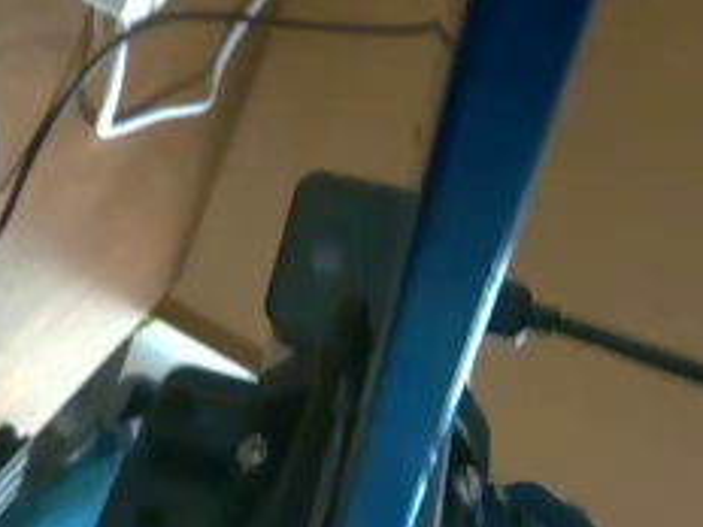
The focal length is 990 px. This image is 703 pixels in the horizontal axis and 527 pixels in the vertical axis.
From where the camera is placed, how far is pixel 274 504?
161mm

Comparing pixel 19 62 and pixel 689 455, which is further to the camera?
pixel 689 455

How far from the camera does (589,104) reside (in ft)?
2.636

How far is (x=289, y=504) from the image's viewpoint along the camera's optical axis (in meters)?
0.159

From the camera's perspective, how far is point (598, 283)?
2.814ft

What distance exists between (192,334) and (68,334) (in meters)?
0.296

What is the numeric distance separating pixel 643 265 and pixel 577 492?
0.765 feet

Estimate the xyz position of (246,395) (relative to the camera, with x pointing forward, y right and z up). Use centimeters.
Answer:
(22.1, -2.4, -2.9)

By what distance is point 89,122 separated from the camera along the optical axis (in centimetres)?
55.3

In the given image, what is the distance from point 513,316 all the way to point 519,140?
0.616 ft

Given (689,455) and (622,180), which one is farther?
(689,455)

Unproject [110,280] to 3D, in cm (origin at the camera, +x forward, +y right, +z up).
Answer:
(75.5, -18.8, -1.3)

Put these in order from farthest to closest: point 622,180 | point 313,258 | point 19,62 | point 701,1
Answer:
point 622,180
point 701,1
point 19,62
point 313,258

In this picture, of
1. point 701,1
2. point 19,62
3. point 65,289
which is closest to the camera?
point 19,62

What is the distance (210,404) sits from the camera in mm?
219

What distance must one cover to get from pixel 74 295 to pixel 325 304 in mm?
484

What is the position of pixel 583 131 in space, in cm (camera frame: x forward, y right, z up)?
(81.2, 18.3, 10.7)

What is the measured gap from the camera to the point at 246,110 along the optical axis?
904 millimetres

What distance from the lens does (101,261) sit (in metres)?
0.706

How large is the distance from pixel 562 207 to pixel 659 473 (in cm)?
25.9

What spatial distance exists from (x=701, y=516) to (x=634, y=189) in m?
0.307

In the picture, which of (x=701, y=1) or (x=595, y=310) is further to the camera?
(x=595, y=310)

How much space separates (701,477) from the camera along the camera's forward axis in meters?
0.905
